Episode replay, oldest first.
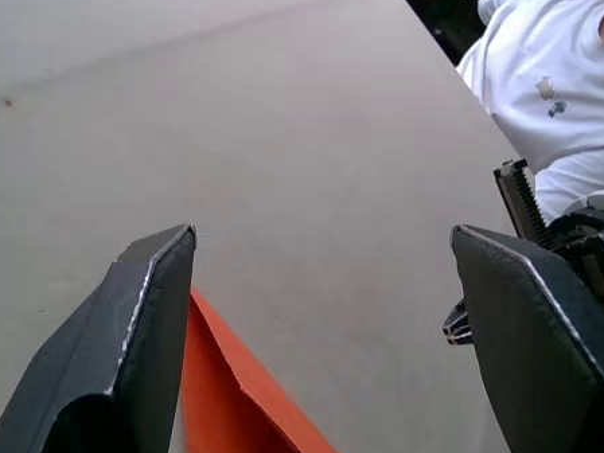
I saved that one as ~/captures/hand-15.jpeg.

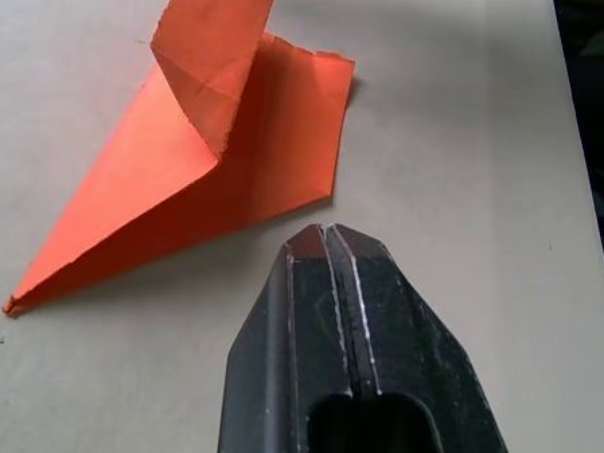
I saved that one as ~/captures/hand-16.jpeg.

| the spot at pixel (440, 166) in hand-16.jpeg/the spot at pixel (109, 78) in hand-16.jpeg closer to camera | spot at pixel (109, 78) in hand-16.jpeg |
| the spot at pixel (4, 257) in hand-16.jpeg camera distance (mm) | 134 |
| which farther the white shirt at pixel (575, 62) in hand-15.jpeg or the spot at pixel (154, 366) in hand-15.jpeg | white shirt at pixel (575, 62) in hand-15.jpeg |
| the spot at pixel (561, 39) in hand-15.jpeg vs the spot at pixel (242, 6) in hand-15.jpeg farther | spot at pixel (561, 39) in hand-15.jpeg |
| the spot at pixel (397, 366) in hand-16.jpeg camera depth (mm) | 62 |
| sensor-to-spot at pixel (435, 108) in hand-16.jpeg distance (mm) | 233 |
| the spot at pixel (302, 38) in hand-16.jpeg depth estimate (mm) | 231 |
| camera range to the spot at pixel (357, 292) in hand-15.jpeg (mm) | 281 |
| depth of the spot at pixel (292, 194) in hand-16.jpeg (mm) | 179 |
